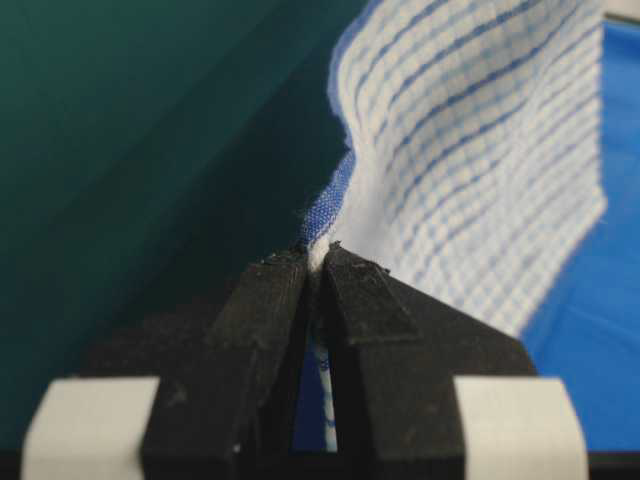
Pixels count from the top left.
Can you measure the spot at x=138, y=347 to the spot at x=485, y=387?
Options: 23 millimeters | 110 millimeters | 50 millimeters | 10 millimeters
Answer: 50 millimeters
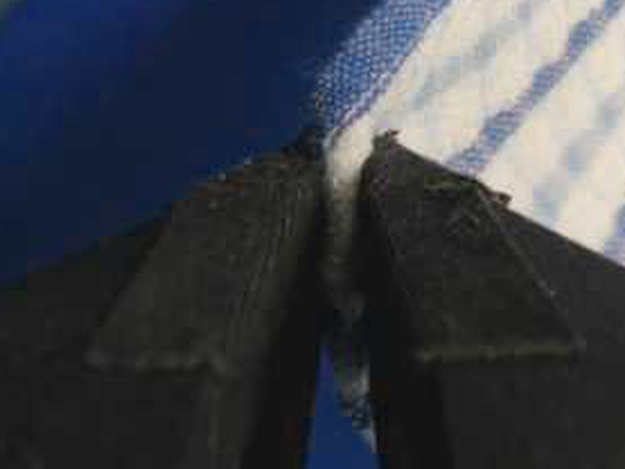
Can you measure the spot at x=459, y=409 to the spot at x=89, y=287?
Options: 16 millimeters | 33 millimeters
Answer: 33 millimeters
